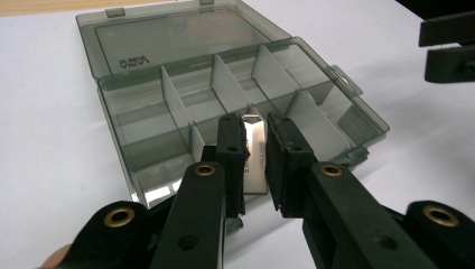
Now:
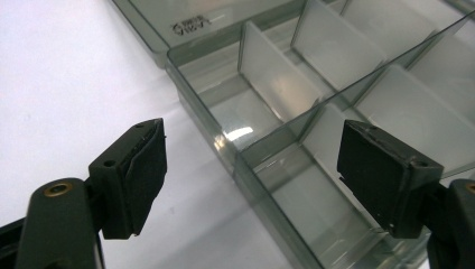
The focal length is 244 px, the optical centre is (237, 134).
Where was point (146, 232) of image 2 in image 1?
[57, 201]
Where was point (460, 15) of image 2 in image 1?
[328, 82]
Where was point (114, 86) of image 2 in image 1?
[68, 97]
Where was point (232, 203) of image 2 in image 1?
[128, 190]
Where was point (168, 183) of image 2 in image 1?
[85, 170]
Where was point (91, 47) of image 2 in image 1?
[59, 67]
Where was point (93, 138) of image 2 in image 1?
[40, 131]
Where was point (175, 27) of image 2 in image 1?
[122, 62]
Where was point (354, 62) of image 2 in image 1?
[238, 103]
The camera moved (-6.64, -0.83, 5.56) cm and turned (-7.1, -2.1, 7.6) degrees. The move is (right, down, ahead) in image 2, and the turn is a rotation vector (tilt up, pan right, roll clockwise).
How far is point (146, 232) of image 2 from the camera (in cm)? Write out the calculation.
In image 1: (57, 201)
Lens distortion: small
With the camera's turn undone = (57, 201) rotated by (7.1, 2.1, -7.6) degrees = (83, 189)
Parallax in x = 83 − 146 = -63 px
Pixels from centre = 83 − 237 = -154 px
Depth = (focal length × move right − pixels from centre × move ahead) ÷ parallax = (244 × (-6.64) − (-154) × 5.56) ÷ (-63) = (-1620.16 − (-856.24)) ÷ (-63) = -763.92 ÷ (-63) = 12.1 cm
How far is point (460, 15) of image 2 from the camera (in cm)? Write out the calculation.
In image 1: (328, 82)
Lens distortion: small
With the camera's turn undone = (328, 82) rotated by (7.1, 2.1, -7.6) degrees = (332, 35)
Parallax in x = 332 − 460 = -128 px
Pixels from centre = 332 − 237 = 95 px
Depth = (focal length × move right − pixels from centre × move ahead) ÷ parallax = (244 × (-6.64) − 95 × 5.56) ÷ (-128) = (-1620.16 − 528.2) ÷ (-128) = -2148.36 ÷ (-128) = 16.8 cm
